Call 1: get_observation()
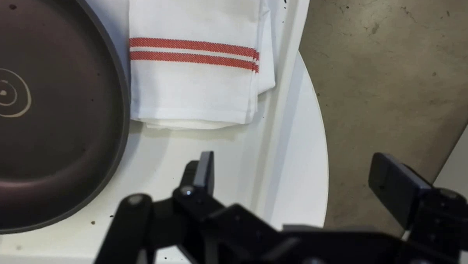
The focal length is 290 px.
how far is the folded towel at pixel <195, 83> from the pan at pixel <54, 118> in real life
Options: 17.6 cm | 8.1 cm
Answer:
17.6 cm
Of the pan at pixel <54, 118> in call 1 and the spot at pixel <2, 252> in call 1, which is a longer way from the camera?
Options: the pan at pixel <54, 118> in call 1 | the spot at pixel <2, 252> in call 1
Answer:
the spot at pixel <2, 252> in call 1
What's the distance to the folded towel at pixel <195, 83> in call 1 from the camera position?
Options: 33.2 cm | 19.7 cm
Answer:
33.2 cm
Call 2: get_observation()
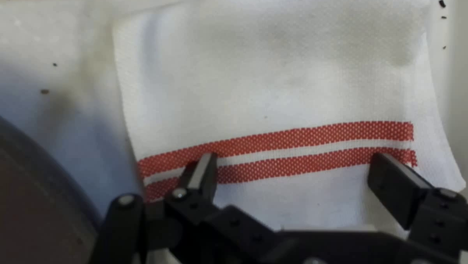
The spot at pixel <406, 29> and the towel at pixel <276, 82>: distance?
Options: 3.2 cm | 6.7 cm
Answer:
6.7 cm
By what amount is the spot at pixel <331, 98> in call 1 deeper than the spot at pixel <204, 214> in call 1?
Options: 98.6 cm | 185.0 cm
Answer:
98.6 cm
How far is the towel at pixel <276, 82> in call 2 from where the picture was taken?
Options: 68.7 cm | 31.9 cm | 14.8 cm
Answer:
14.8 cm
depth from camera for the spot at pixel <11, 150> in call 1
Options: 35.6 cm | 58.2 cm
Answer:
35.6 cm
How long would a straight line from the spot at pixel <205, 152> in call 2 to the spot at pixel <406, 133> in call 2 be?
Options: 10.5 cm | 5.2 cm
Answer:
10.5 cm
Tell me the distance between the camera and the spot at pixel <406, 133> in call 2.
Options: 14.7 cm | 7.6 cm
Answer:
14.7 cm
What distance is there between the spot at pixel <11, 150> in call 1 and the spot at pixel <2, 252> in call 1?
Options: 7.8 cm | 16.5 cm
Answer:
16.5 cm
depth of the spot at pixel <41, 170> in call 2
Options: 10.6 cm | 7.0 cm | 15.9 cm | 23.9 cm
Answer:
10.6 cm
